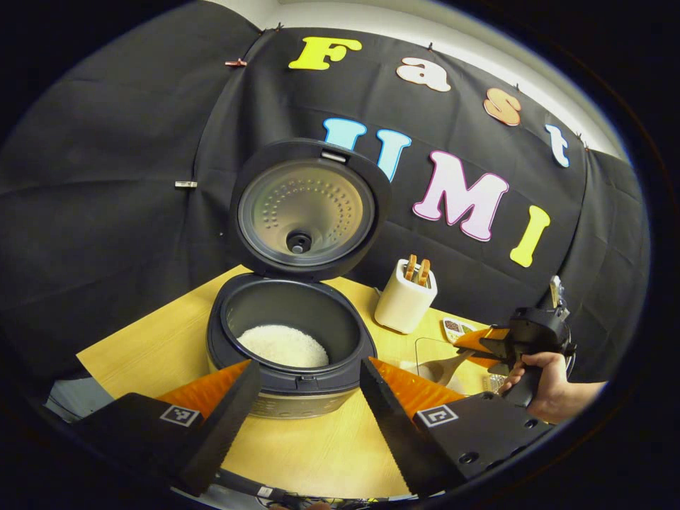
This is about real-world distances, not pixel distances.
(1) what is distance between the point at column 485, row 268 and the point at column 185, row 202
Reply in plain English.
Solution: 126.1 cm
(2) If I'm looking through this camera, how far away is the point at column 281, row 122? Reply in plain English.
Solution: The point at column 281, row 122 sits about 74.8 cm away.
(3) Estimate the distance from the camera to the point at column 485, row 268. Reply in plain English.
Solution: Depth: 77.7 cm.
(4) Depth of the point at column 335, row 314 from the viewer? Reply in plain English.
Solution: Around 36.0 cm.
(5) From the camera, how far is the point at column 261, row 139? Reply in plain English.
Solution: 75.0 cm.
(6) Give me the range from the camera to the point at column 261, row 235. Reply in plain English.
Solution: Somewhere near 32.6 cm.
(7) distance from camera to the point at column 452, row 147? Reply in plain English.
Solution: Estimated at 67.7 cm.
